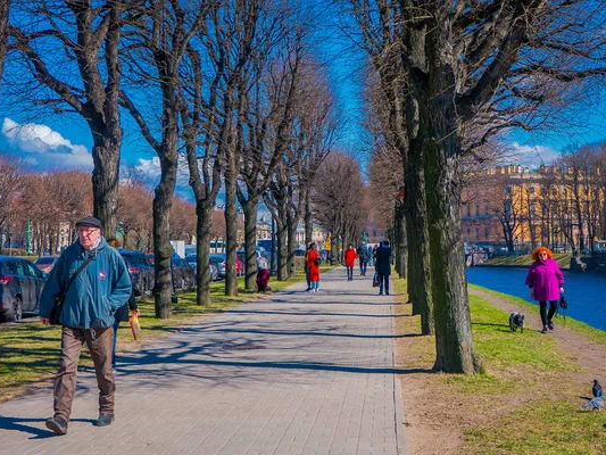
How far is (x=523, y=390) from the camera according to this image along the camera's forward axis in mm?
8579

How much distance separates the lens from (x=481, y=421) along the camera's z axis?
710cm

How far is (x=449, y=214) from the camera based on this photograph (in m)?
9.58

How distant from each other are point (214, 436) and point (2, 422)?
2010mm

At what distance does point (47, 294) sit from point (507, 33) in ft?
20.4

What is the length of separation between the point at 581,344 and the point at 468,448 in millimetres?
8363

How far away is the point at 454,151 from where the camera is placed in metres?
9.63

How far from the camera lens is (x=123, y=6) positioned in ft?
40.3

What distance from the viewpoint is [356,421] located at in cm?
710

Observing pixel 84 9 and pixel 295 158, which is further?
pixel 295 158

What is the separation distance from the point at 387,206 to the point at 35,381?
120ft

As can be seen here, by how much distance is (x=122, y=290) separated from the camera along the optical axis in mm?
6961

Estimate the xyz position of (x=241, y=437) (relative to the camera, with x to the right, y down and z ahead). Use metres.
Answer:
(-0.51, 1.74, 6.49)

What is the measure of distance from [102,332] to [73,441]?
0.96 m

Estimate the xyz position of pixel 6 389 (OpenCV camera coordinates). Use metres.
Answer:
(-3.28, 1.79, 8.68)

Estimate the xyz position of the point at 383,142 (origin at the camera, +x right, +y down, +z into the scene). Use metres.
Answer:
(2.93, -3.08, 28.40)

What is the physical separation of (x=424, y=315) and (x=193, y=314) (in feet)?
20.9

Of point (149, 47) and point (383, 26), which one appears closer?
point (383, 26)

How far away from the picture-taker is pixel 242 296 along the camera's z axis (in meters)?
24.6

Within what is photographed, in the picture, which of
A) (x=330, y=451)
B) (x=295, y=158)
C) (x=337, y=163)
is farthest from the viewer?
(x=337, y=163)

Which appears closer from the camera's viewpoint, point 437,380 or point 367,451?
point 367,451

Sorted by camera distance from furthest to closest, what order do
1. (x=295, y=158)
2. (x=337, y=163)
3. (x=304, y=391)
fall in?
(x=337, y=163)
(x=295, y=158)
(x=304, y=391)

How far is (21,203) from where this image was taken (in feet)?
172
